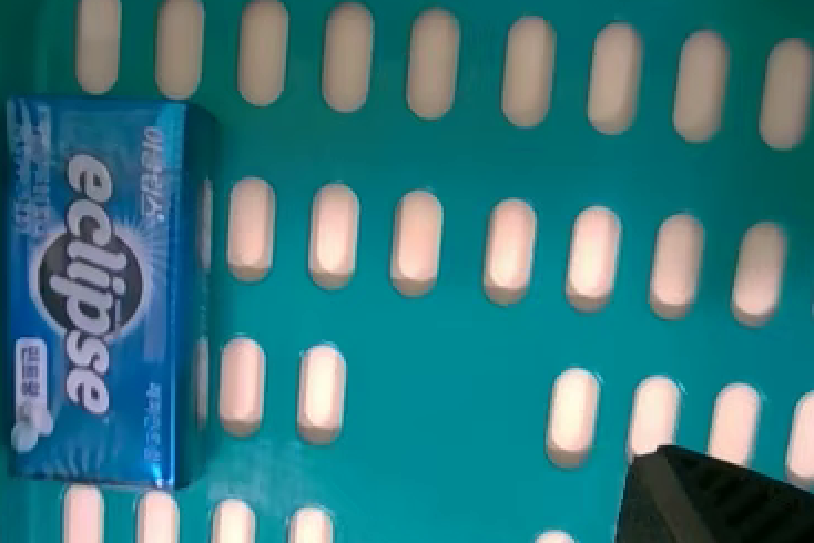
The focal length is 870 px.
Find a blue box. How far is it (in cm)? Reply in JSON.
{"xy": [107, 198], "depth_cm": 16.8}
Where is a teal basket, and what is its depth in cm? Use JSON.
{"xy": [611, 167], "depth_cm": 18.0}
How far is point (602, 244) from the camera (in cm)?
18.5
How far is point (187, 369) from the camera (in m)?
0.179
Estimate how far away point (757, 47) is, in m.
0.178
